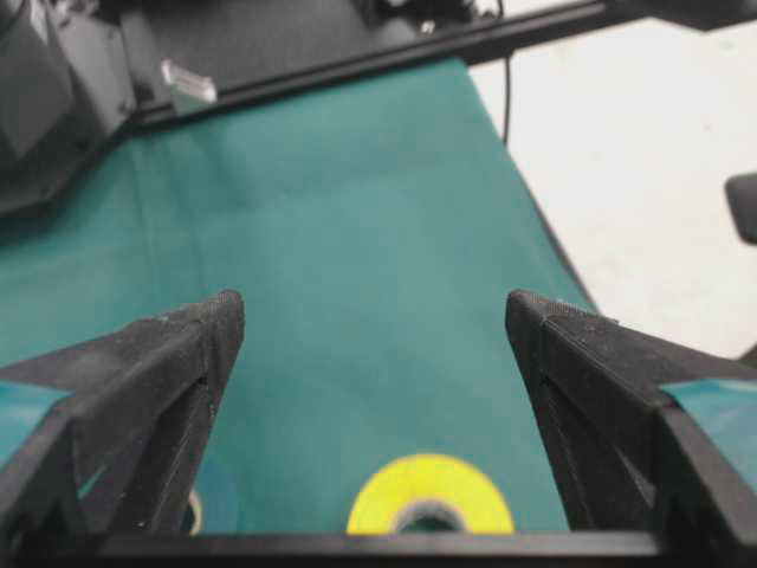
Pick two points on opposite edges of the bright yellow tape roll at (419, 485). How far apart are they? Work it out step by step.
Actual size ~ 6.7 cm
Opposite edges: (358, 495), (500, 493)
Apparent size = sqrt((500 - 358)**2 + (495 - 493)**2) = 142 px
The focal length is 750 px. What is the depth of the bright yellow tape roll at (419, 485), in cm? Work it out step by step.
Depth = focal length * actual size / apparent size = 750 * 6.7 / 142 = 35.4 cm
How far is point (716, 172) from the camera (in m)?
1.552
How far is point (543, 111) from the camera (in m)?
1.673
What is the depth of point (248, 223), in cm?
48.1
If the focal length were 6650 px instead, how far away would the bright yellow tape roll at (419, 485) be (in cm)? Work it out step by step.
Depth = focal length * actual size / apparent size = 6650 * 6.7 / 142 = 313.8 cm
